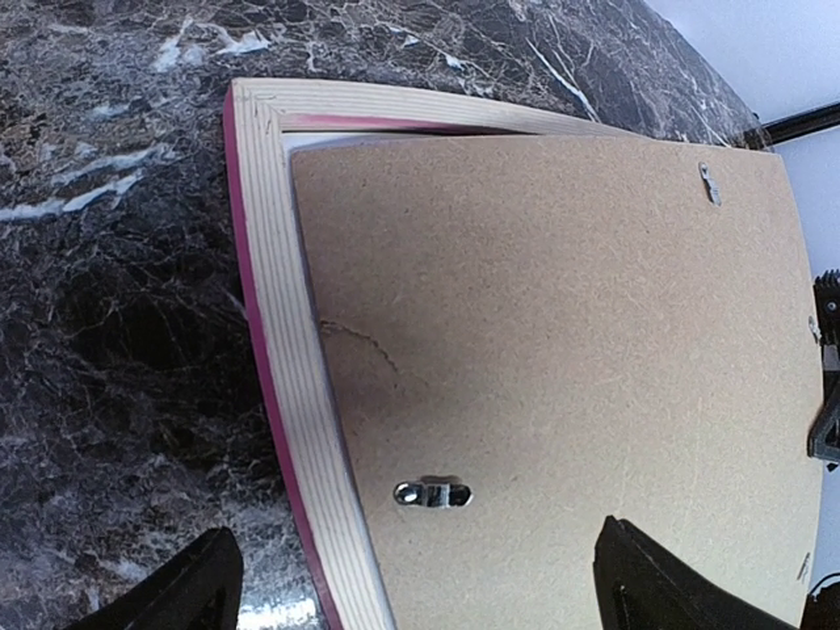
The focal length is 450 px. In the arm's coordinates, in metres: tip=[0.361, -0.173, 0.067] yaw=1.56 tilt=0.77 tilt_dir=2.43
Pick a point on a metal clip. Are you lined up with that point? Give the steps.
Metal clip: at (441, 492)
Where the gripper would land, going straight down: (374, 529)
Gap right in the image ≈ 0.019 m
Gap up in the image ≈ 0.009 m
Image right, in the arm's axes = (cos(yaw), sin(yaw)) = (cos(1.56), sin(1.56)) = (0.011, 1.000)
Image up, in the arm's axes = (-sin(yaw), cos(yaw)) = (-1.000, 0.011)
Move = gap right × image right + gap up × image up = 0.019 × (0.011, 1.000) + 0.009 × (-1.000, 0.011) = (-0.009, 0.019) m
Target = tip + move = (0.361, -0.173) + (-0.009, 0.019) = (0.352, -0.154) m
Length of the move = √((-0.009)² + 0.019²) = 0.021 m
Lined up (within 0.02 m)? 0.021 ≥ 0.02, so no
